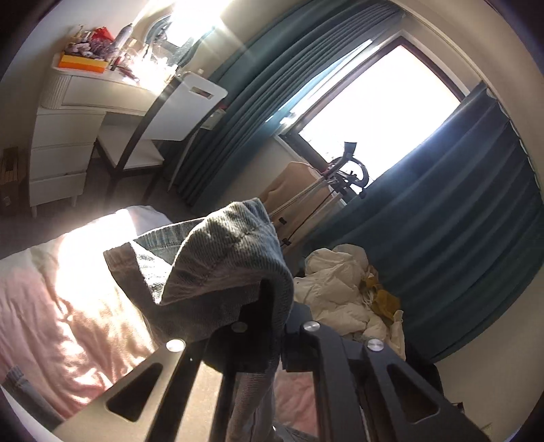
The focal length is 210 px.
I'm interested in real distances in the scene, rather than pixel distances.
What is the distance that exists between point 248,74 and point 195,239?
1.54 meters

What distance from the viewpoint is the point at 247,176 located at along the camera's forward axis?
1424 mm

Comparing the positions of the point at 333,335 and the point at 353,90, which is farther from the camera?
the point at 353,90

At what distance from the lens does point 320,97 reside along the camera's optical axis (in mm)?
1214

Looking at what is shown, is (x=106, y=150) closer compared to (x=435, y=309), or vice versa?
(x=106, y=150)

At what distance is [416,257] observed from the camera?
1117 mm

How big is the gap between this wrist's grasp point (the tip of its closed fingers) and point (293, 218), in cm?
107.7

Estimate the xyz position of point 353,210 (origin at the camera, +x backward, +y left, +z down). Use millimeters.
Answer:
(-1174, -487, -127)

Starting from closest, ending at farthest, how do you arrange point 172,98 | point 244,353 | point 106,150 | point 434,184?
1. point 244,353
2. point 172,98
3. point 106,150
4. point 434,184

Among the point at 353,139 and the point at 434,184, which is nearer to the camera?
the point at 434,184

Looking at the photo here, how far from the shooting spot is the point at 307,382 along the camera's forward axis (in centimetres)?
40.6

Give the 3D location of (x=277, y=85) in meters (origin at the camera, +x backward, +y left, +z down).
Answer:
(-1.111, -0.042, -0.947)

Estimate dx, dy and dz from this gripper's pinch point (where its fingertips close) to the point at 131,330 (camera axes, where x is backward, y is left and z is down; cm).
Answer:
(-11.1, 21.7, 11.8)

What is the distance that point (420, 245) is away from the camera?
3.587 feet

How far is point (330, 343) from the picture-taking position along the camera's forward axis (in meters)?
0.07

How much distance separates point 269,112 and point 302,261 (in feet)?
3.14

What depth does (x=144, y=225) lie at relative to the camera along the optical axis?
384 mm

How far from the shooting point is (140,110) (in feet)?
2.30

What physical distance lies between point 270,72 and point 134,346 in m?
1.55

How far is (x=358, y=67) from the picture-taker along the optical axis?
105.4 centimetres

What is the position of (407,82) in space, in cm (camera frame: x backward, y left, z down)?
(-97.2, -99.3, -108.6)

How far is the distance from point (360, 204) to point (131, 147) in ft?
3.98

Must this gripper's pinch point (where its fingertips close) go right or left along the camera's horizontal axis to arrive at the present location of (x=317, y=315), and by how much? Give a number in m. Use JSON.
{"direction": "right", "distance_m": 0.203}

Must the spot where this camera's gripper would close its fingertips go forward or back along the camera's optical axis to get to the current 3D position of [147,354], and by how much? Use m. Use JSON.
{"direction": "forward", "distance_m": 0.109}

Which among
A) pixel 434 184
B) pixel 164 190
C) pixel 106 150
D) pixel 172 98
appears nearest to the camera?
pixel 172 98

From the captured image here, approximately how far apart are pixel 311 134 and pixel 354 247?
0.83 metres

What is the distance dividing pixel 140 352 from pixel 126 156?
78.3 cm
